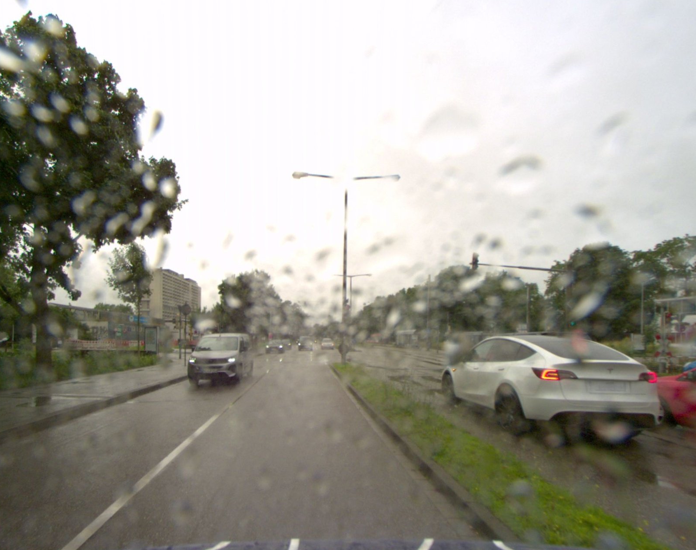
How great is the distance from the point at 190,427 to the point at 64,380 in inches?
350

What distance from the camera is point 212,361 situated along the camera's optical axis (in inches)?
486

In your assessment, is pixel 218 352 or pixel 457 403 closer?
pixel 457 403

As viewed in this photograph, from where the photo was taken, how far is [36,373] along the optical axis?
39.1ft

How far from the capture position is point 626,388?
5457mm

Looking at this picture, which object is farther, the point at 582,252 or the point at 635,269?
the point at 582,252

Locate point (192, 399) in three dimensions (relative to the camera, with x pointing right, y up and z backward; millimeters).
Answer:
(-4450, -3471, -10271)

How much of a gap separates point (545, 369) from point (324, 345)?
52.5m

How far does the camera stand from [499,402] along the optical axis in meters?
6.76

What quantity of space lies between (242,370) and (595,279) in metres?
73.7

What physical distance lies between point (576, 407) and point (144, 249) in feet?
71.0

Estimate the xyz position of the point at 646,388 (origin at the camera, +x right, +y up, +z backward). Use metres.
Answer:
(3.76, -1.50, -5.49)

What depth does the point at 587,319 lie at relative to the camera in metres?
72.4

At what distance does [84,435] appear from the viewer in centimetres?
613

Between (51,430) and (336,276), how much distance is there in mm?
48522

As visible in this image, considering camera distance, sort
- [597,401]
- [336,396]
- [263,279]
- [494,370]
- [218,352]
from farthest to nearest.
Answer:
[263,279] → [218,352] → [336,396] → [494,370] → [597,401]

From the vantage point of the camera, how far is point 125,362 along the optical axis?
17.7 meters

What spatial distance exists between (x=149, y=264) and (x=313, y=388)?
14.3 metres

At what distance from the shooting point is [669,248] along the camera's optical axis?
2890 inches

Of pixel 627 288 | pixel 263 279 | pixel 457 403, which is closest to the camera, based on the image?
pixel 457 403

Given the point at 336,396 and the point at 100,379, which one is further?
the point at 100,379

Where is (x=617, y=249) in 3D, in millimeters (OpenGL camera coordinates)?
(45404, 3473, -77260)

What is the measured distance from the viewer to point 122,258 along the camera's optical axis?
2016 cm
